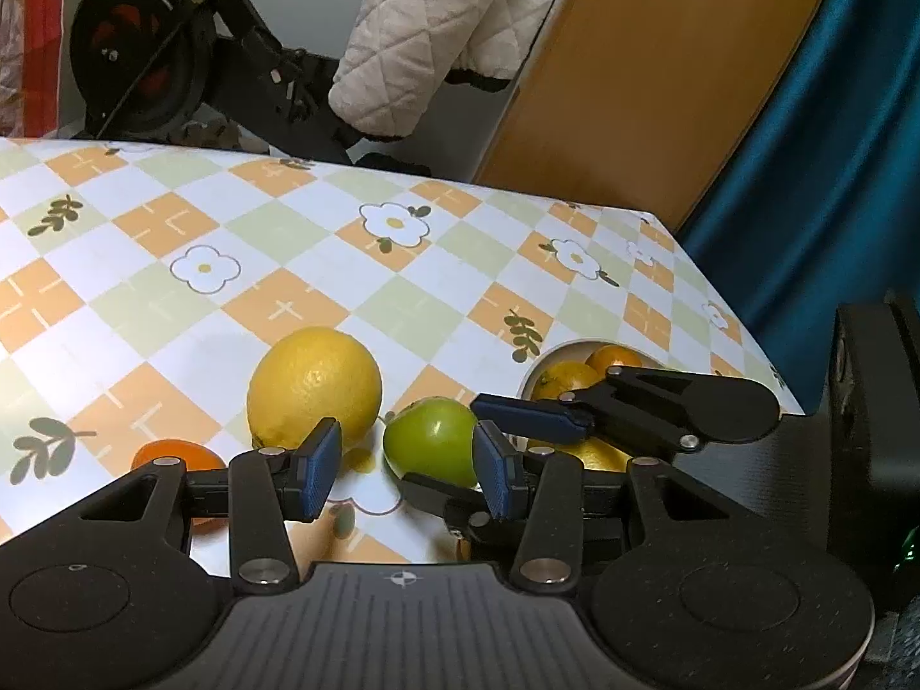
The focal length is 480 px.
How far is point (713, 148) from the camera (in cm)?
54.0
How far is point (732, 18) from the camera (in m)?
0.41
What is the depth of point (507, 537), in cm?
14.4
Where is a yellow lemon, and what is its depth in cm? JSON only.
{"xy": [315, 387], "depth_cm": 18.2}
